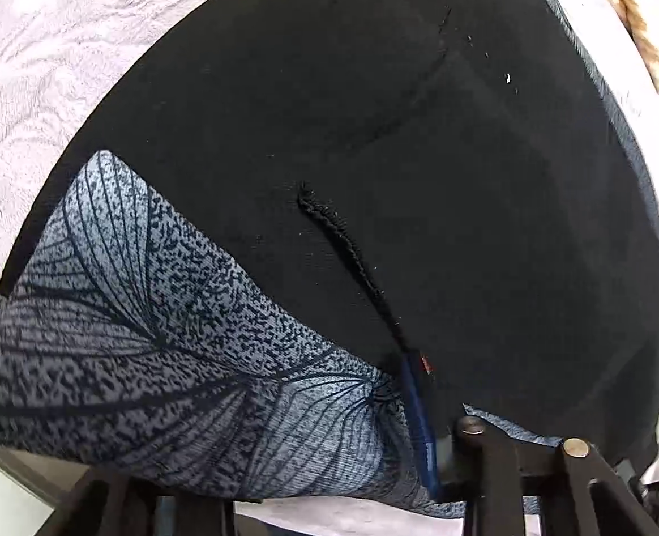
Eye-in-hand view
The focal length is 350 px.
### What's the range from the camera to the surface at (372, 350)? Roughly is fine.
About 130mm

### Could you work out the distance between the surface at (372, 350) and the surface at (525, 3)? Roughly is fine.
About 257mm

### Between the surface at (434, 76) and the surface at (644, 251), how much farther out is the latter? Roughly is fine.
About 144mm

